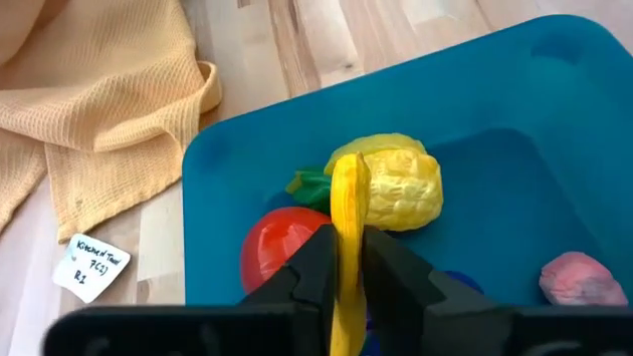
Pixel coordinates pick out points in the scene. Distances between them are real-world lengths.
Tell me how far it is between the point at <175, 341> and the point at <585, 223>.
about 19.7 cm
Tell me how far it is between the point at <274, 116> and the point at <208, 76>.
about 12.9 cm
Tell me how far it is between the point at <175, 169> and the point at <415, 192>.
about 17.6 cm
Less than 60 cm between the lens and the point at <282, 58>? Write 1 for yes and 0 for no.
1
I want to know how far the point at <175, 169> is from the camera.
about 23.9 cm
